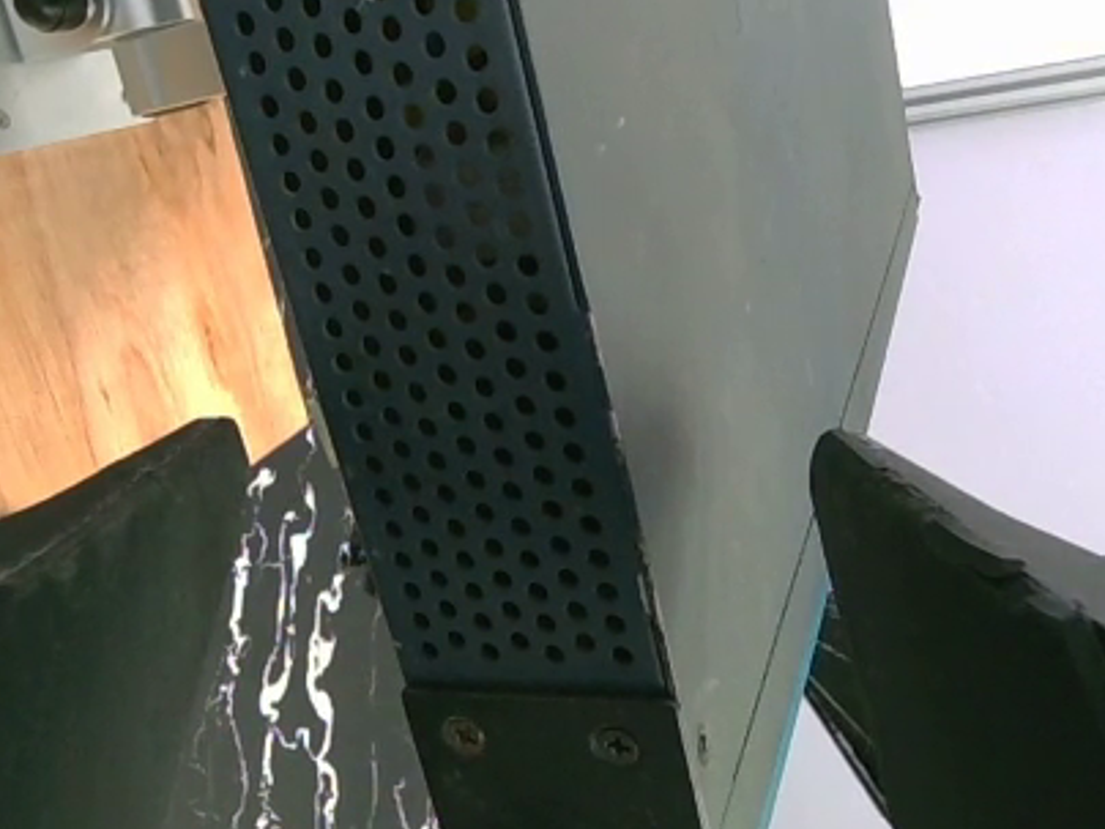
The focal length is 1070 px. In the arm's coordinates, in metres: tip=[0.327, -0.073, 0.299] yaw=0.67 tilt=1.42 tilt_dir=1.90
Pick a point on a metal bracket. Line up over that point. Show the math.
Metal bracket: pixel (77, 42)
Where the gripper would land: (526, 451)
Error right in the picture ~ 0.117 m (as if seen from straight overhead; perspective puts the point's pixel left of the landing spot)
Error up in the picture ~ 0.199 m
Picture right, in the arm's axes = (cos(yaw), sin(yaw)) = (cos(0.67), sin(0.67)) = (0.784, 0.621)
Picture up, in the arm's axes = (-sin(yaw), cos(yaw)) = (-0.621, 0.784)
Move = error right * picture right + error up * picture up = 0.117 * (0.784, 0.621) + 0.199 * (-0.621, 0.784) = (-0.032, 0.229) m
Target = tip + move = (0.327, -0.073) + (-0.032, 0.229) = (0.295, 0.156) m
Length of the move = sqrt((-0.032)**2 + 0.229**2) = 0.231 m
Lined up before moving (within 0.02 m)? 0.231 >= 0.02, so no
